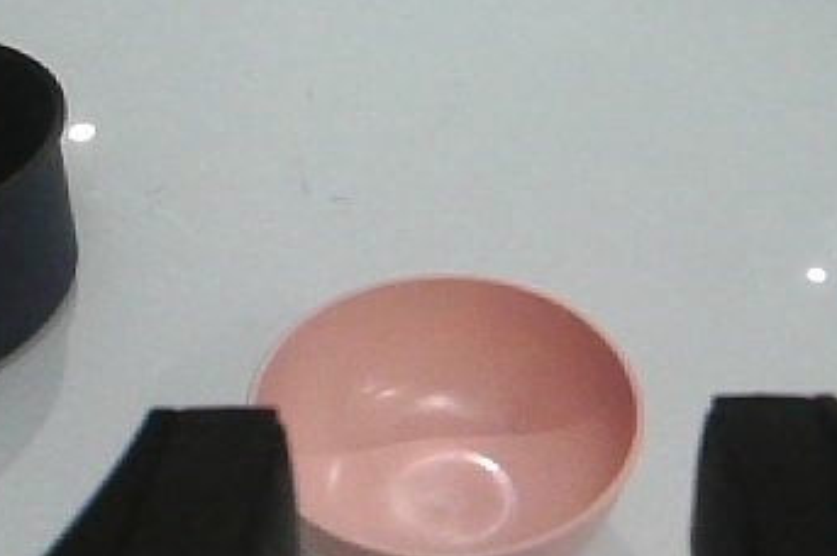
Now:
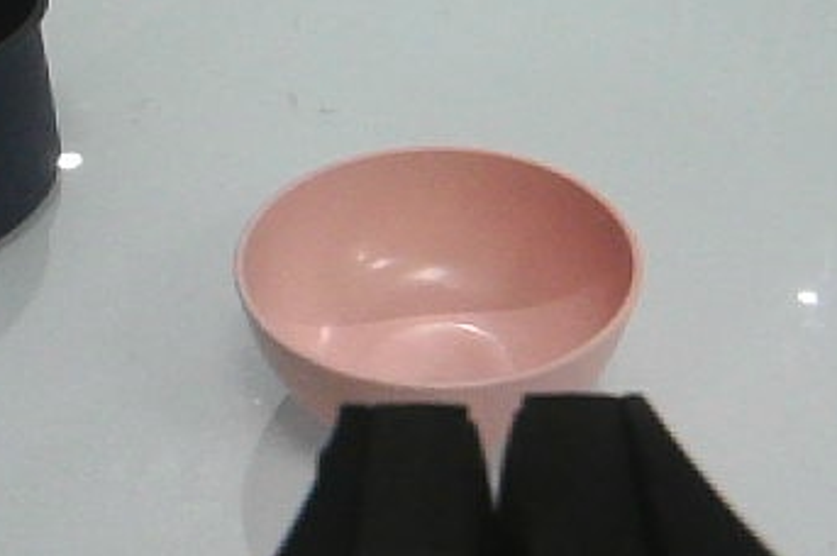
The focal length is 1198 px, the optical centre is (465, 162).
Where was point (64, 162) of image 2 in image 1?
[81, 260]
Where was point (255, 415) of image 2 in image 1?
hidden
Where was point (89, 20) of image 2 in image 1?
[105, 91]
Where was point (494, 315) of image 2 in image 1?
[501, 441]
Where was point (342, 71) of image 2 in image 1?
[354, 152]
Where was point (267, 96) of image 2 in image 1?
[279, 181]
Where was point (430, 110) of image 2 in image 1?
[440, 199]
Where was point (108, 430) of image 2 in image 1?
out of view
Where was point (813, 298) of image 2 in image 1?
hidden
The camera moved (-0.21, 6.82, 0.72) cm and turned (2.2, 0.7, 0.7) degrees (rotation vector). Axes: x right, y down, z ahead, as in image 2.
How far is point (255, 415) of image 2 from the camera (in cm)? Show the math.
Same point in image 1: hidden, so can't triangulate
Depth by eye: about 41.5 cm
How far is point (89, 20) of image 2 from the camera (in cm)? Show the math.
Same point in image 1: (105, 91)
Lens distortion: small
Corrected for the turn = (105, 91) rotated by (-2.2, -0.7, -0.7) degrees = (89, 141)
Shift in y = 141 - 20 = 121 px
Pixels from centre = 141 - 162 = -21 px
Depth = (focal length * move down - pixels from centre * move ahead) / shift = (1198 * 6.82 - (-21) * 0.72) / 121 = (8170.36 - (-15.12)) / 121 = 8185.48 / 121 = 67.6 cm
